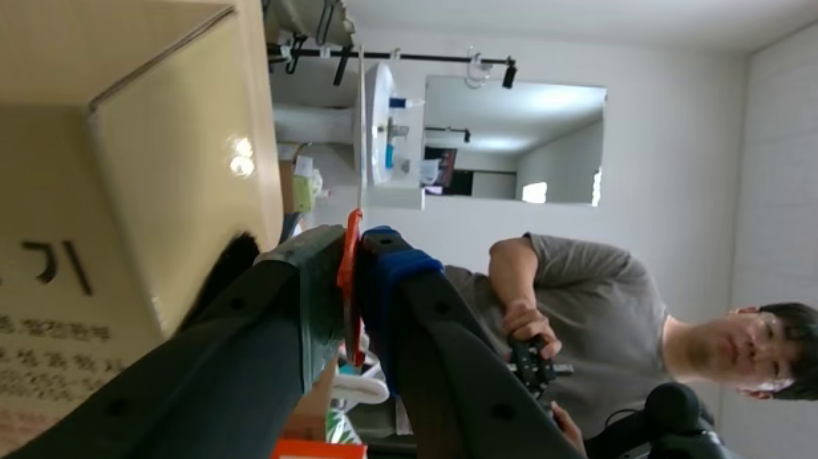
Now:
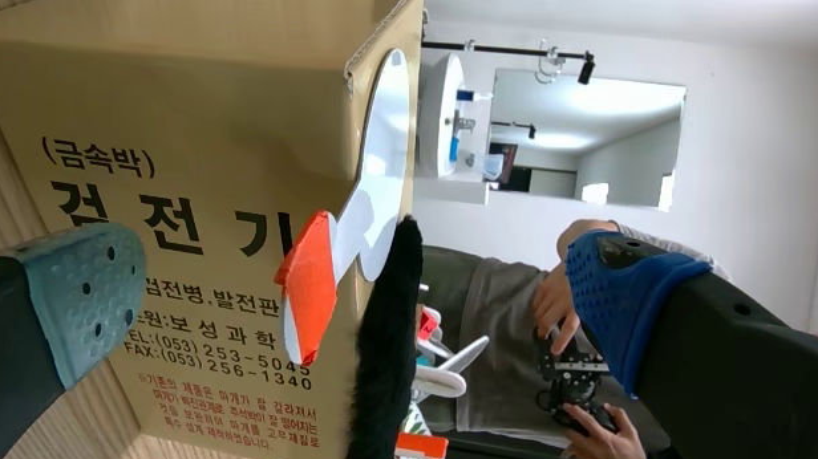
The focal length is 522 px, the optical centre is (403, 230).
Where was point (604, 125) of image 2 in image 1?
[538, 126]
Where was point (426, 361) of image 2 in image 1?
[352, 370]
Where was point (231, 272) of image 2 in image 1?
[33, 300]
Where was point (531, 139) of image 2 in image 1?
[468, 143]
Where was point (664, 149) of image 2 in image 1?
[594, 147]
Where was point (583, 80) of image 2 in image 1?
[507, 84]
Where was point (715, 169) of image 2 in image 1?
[638, 164]
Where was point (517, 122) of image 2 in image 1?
[452, 127]
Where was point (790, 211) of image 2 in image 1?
[708, 201]
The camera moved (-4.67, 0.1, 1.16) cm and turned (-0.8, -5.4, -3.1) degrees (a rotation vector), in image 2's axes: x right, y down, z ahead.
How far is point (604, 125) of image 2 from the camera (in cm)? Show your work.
In image 1: (538, 126)
Lens distortion: small
Without the rotation = (538, 126) rotated by (0.8, 5.4, 3.1) degrees = (598, 124)
Shift in x = 598 - 604 = -6 px, too small to triangulate
Estimated depth ≈ 254.0 cm
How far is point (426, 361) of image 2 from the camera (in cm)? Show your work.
In image 1: (352, 370)
Lens distortion: small
Without the rotation = (352, 370) rotated by (0.8, 5.4, 3.1) degrees = (394, 360)
Shift in x = 394 - 426 = -32 px
Pixels from centre = 394 - 403 = -9 px
Depth = (focal length * move right - pixels from centre * move ahead) / shift = (522 * (-4.67) - (-9) * 1.16) / (-32) = (-2437.74 - (-10.44)) / (-32) = -2427.3 / (-32) = 75.9 cm
